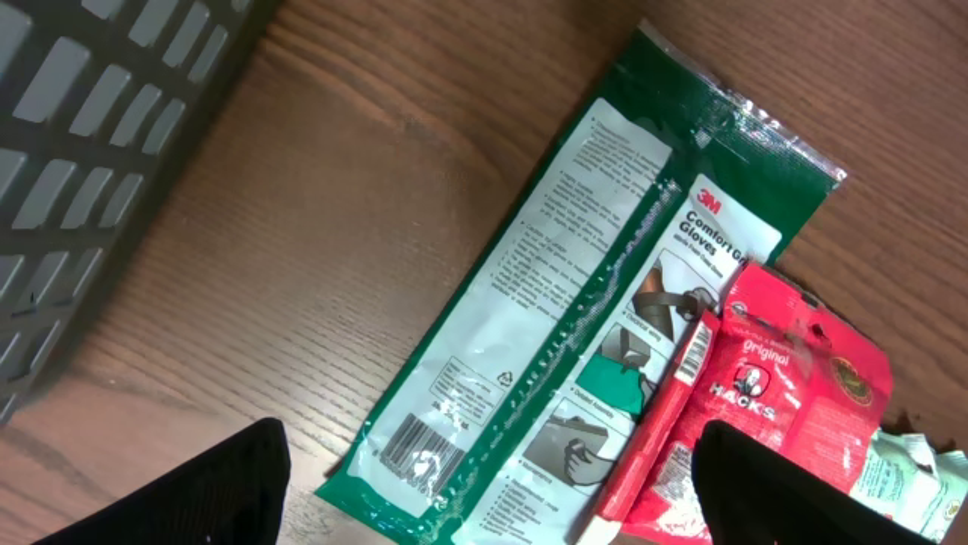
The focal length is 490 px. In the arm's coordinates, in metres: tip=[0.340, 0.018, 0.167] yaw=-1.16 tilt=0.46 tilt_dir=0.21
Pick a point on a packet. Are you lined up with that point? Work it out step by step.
Packet: at (676, 189)
Where the gripper would land: (455, 335)
Error right in the picture ≈ 0.117 m
Error up in the picture ≈ 0.078 m
Picture right, in the arm's axes = (cos(yaw), sin(yaw)) = (cos(-1.16), sin(-1.16)) = (0.399, -0.917)
Picture up, in the arm's axes = (-sin(yaw), cos(yaw)) = (0.917, 0.399)
Move = error right * picture right + error up * picture up = 0.117 * (0.399, -0.917) + 0.078 * (0.917, 0.399) = (0.118, -0.076) m
Target = tip + move = (0.340, 0.018) + (0.118, -0.076) = (0.458, -0.058) m
Distance to move = sqrt(0.118^2 + (-0.076)^2) = 0.140 m
Lined up (within 0.02 m)? 0.140 >= 0.02, so no
